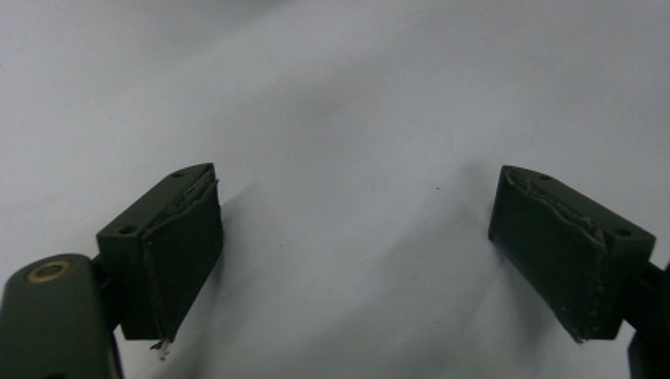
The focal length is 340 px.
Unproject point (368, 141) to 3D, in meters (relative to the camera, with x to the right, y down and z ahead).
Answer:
(0.011, -0.016, 0.116)

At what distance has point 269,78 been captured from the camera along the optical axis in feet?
0.418

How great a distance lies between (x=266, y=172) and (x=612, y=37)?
150 mm

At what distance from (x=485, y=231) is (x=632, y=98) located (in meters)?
0.083

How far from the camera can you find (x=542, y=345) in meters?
0.090

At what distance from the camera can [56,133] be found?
115mm

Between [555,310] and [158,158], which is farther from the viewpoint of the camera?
[158,158]

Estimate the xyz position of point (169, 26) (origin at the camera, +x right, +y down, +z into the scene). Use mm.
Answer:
(-67, -67, 138)

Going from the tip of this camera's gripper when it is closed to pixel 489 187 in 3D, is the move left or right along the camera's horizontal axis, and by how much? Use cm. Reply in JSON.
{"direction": "right", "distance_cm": 3.9}

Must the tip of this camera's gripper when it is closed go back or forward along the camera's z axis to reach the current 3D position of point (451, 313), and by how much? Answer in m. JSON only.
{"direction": "back", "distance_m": 0.019}

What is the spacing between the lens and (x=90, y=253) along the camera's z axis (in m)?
0.098

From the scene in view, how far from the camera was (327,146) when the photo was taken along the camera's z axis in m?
0.115

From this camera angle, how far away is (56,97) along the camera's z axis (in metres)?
0.122

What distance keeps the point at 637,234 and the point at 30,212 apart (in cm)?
15.3

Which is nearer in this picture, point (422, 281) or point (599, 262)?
point (599, 262)

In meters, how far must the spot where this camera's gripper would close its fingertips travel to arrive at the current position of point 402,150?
0.020

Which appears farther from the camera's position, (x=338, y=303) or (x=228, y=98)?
(x=228, y=98)

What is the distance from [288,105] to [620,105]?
121 millimetres

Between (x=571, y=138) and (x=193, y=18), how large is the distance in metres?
0.151

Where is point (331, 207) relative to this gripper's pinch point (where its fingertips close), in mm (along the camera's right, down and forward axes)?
(-11, 4, -6)

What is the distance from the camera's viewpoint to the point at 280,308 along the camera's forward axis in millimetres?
93

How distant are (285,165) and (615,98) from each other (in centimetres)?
12.3

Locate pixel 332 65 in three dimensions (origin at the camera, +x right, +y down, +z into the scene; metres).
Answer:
(-0.001, -0.047, 0.131)

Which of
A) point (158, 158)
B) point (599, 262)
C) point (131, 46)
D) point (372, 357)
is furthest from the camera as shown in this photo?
point (131, 46)

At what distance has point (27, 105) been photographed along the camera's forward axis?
120 millimetres

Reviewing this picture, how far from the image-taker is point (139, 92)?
123mm

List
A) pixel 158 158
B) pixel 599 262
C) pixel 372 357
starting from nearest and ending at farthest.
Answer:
pixel 599 262, pixel 372 357, pixel 158 158
